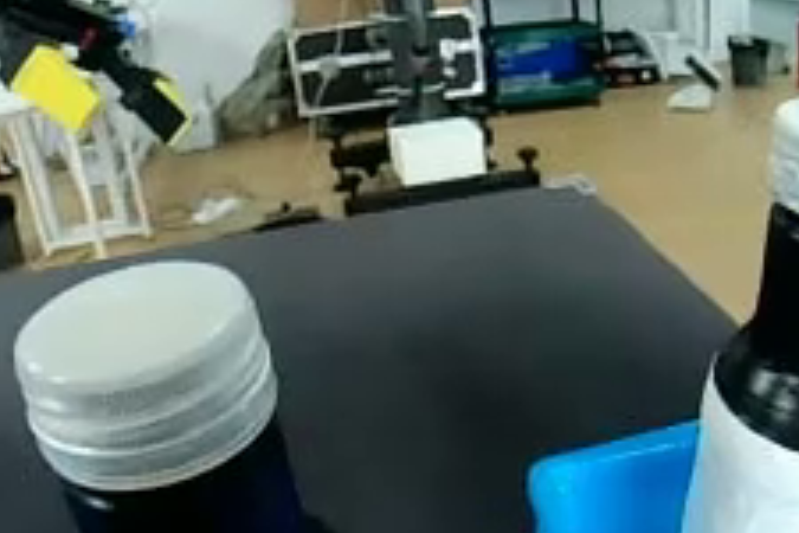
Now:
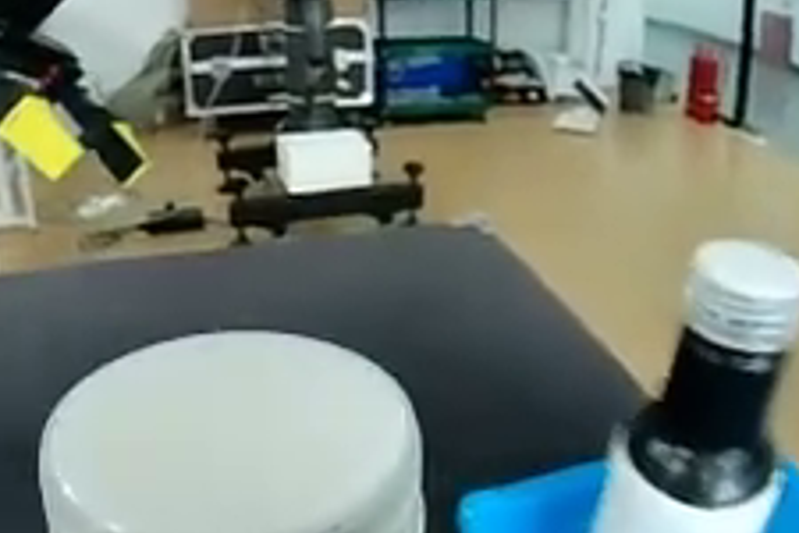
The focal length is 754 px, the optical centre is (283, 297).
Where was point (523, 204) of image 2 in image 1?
[638, 180]
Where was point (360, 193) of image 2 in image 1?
[475, 182]
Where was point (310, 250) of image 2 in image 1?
[398, 222]
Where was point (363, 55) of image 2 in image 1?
[471, 44]
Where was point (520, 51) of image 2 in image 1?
[628, 31]
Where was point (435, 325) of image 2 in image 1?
[530, 287]
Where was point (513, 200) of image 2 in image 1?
[628, 178]
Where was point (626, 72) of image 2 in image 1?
[736, 45]
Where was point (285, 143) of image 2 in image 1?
[397, 136]
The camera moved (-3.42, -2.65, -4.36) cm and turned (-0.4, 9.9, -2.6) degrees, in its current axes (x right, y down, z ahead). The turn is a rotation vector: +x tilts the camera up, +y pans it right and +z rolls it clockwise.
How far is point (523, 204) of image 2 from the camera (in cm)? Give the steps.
In image 1: (638, 180)
Lens distortion: too large to triangulate
Depth by eye ≈ 280.6 cm
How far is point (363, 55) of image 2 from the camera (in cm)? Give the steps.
In image 1: (471, 44)
Lens distortion: too large to triangulate
Depth by eye ≈ 356.9 cm
